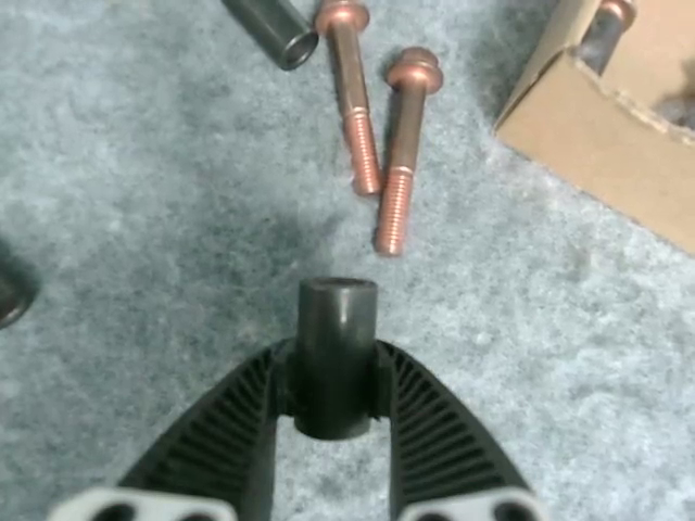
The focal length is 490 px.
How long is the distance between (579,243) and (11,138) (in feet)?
0.627

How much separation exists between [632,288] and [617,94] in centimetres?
7.2

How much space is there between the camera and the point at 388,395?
108mm

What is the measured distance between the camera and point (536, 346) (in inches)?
6.41

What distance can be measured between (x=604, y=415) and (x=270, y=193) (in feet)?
0.430

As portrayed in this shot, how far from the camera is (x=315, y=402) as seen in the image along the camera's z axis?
0.352 feet

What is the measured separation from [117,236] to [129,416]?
53mm

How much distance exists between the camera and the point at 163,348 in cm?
14.4

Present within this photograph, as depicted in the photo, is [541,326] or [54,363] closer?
[54,363]

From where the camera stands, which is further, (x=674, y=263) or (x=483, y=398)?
(x=674, y=263)

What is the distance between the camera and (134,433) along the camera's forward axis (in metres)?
0.137

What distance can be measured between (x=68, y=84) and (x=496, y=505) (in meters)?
0.171

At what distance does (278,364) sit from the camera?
10.8 centimetres

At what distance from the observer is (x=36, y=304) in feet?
0.463

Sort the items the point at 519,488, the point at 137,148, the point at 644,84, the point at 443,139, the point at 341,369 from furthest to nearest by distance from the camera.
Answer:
the point at 644,84, the point at 443,139, the point at 137,148, the point at 341,369, the point at 519,488

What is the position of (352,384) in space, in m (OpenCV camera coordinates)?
(-0.002, 0.027, 0.108)

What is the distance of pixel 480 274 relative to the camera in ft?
0.546

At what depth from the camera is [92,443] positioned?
0.441ft

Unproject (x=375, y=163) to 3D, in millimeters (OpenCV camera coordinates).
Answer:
(5, -33, 166)

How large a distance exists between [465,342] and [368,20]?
0.120 meters

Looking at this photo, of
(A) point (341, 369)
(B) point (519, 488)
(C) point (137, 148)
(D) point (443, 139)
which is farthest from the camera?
(D) point (443, 139)

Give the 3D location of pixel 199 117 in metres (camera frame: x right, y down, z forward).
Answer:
(-0.054, -0.048, 0.164)

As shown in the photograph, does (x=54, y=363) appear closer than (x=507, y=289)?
Yes
